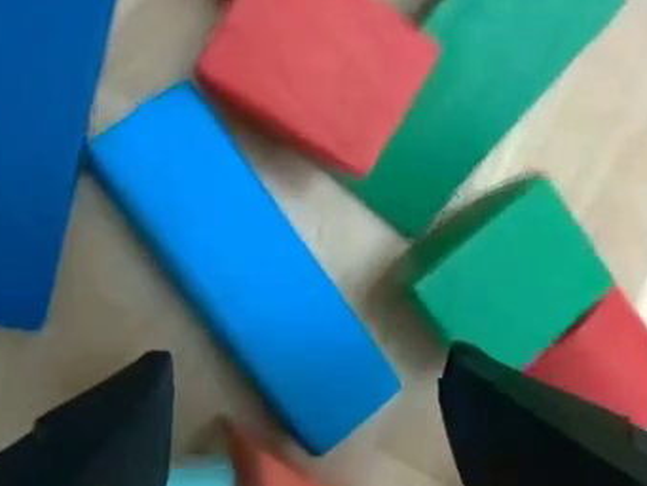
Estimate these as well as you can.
Give me the range from the camera to pixel (133, 209). Give it in millimeters. Tell me briefly.
111 mm.
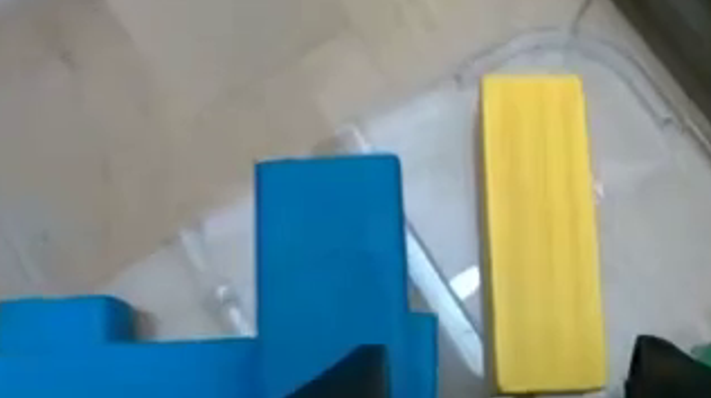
Give me the range from the camera to pixel (696, 248). Give it in millimeters. Tell me briefly.
175 mm.
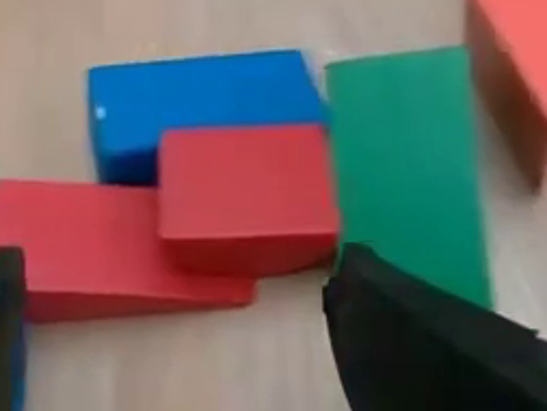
Give me the range from the camera to pixel (535, 301). Give it in millimeters. Tell me briefly.
162 mm.
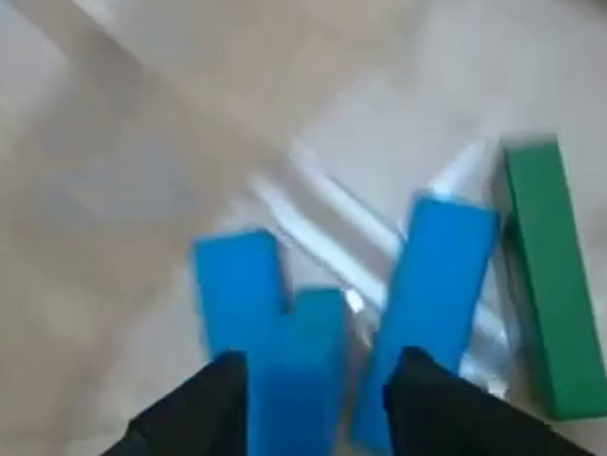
Give me the range from the camera to pixel (122, 171). Give it in millimeters. Tell me briefly.
232 mm.
